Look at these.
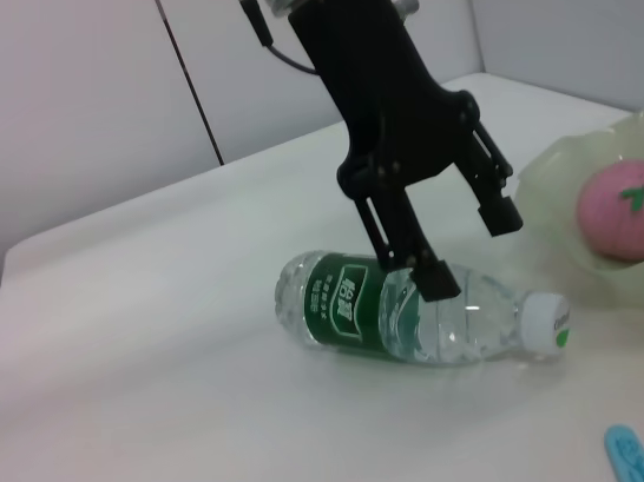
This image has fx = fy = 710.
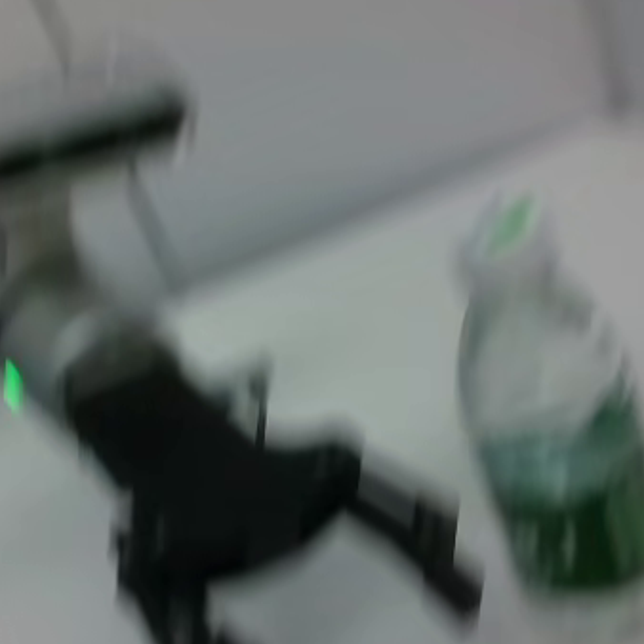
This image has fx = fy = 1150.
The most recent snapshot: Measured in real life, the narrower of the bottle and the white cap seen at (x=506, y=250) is the white cap.
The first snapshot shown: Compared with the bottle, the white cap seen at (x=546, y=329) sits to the right in the photo.
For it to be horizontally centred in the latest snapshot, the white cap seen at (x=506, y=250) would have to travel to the left.
